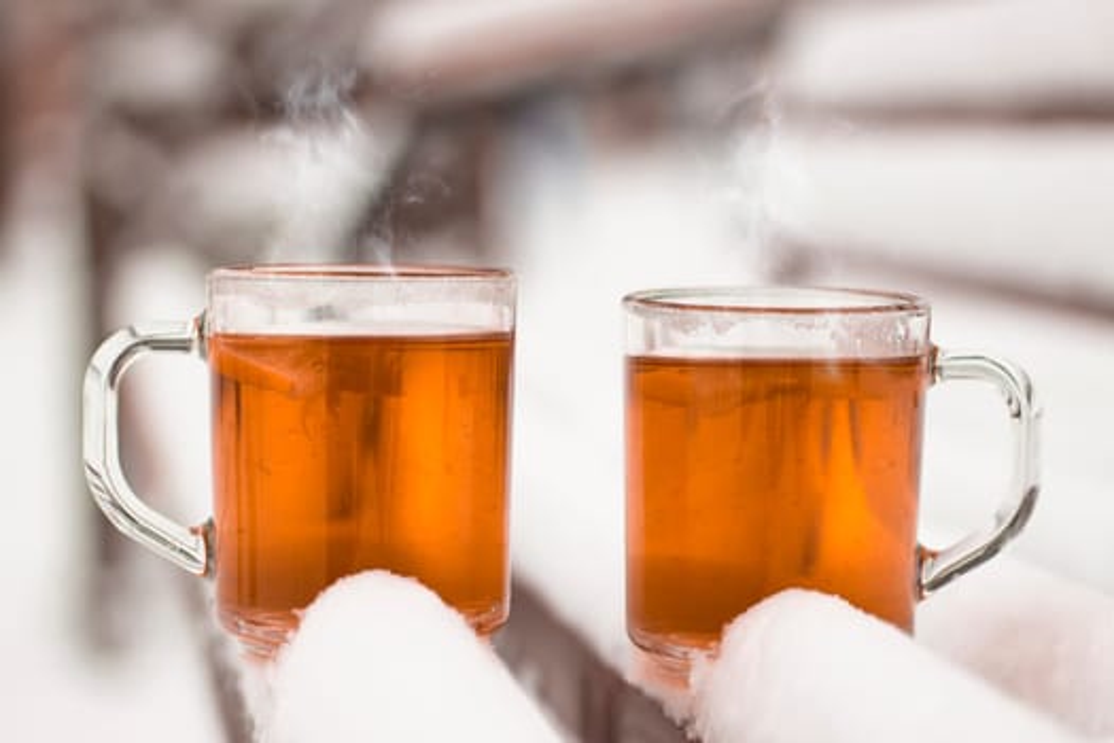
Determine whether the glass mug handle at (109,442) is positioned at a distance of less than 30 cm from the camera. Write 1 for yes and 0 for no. 0
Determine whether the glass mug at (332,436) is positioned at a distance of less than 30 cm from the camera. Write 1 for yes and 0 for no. 0
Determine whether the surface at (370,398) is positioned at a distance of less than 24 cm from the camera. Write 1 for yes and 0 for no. 0
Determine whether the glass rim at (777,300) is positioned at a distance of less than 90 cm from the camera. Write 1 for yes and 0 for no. 1
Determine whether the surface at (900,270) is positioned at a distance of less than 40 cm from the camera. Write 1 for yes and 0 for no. 0
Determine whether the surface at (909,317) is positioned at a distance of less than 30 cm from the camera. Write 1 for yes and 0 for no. 0
